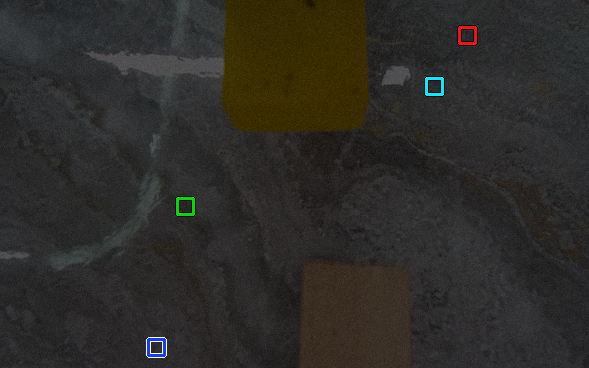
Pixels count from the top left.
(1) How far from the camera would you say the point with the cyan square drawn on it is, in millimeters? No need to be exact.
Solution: 134
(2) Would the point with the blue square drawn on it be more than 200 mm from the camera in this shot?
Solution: No.
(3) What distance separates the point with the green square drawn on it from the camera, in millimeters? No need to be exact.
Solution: 123
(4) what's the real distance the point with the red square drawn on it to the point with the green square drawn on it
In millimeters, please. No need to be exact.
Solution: 115
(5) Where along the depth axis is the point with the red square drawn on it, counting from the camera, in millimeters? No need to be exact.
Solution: 139
